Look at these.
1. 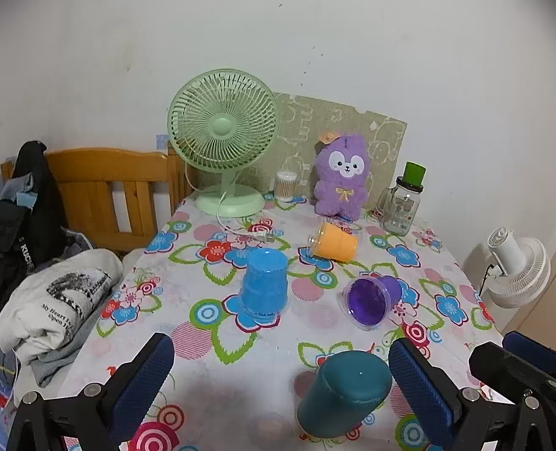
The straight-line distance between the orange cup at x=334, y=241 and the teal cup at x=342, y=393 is 31.5 centimeters.
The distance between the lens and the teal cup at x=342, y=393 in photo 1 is 15.3 centimeters.
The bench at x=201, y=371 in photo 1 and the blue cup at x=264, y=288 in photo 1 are 13.2 centimeters apart.
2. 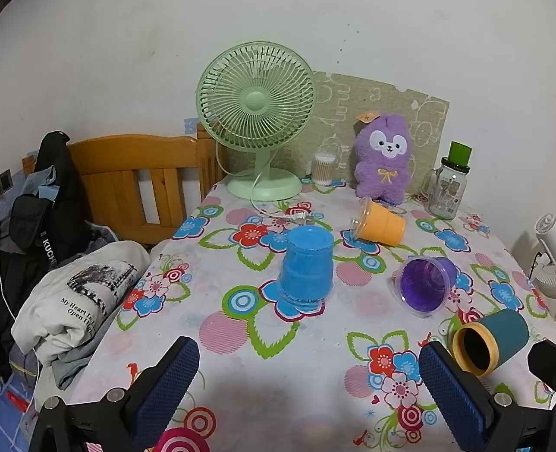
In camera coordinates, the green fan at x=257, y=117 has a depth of 43.9 centimeters.
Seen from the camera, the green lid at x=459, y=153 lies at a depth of 47.4 centimeters.
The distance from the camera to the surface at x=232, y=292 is 32.7 centimeters.
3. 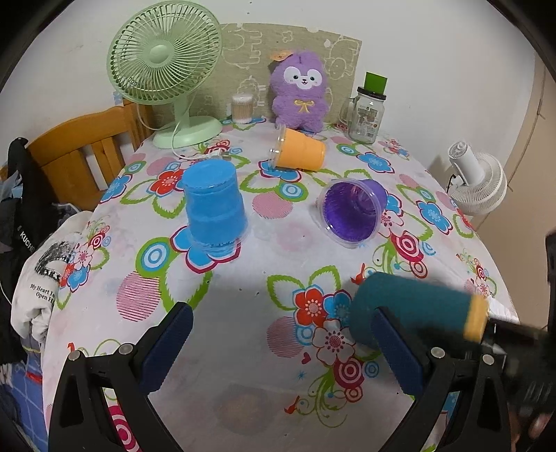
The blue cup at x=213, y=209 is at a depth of 19.0 centimeters.
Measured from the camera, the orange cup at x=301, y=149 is 29.9 centimeters away.
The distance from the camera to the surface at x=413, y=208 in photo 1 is 58.1 centimeters.
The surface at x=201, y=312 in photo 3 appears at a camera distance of 18.1 centimeters.
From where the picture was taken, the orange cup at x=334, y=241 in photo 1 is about 45.0 centimeters away.
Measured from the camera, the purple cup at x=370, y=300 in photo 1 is 38.6 centimeters away.
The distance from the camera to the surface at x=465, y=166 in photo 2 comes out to 48.0 centimeters.
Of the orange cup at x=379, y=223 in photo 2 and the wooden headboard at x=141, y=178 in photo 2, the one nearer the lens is the orange cup.
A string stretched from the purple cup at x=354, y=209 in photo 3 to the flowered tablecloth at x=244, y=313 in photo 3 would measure 19.4 centimeters.
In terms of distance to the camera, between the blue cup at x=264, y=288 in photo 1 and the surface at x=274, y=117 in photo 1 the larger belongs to the surface at x=274, y=117 in photo 1.
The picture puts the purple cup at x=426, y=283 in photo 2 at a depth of 33.0 centimeters.
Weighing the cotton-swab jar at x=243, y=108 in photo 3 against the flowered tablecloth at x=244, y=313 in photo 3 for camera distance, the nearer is the flowered tablecloth.
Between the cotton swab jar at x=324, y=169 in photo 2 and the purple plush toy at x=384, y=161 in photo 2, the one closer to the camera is the purple plush toy.
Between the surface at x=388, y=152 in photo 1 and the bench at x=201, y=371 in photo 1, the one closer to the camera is the bench at x=201, y=371 in photo 1.
